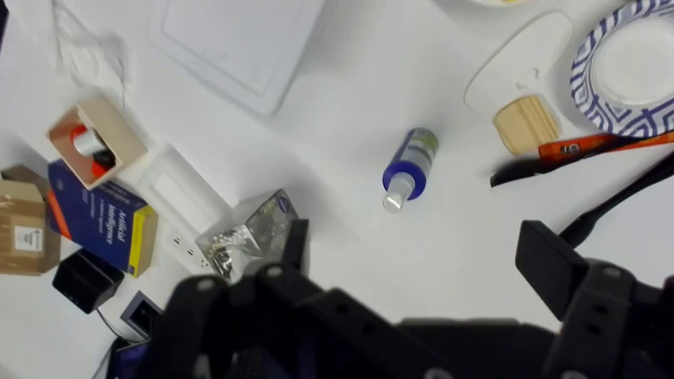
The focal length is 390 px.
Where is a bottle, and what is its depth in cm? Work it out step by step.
Location: (412, 161)
Endpoints: (392, 160), (426, 181)
Size in pixels = sqrt((426 - 392)^2 + (181 - 160)^2) = 40 px
Physical size: about 4.7 cm
Depth = focal length * physical size / size in pixels = 390 * 4.7 / 40 = 45.8 cm
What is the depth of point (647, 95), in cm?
45.6
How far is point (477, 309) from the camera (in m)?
0.66
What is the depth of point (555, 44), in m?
0.46
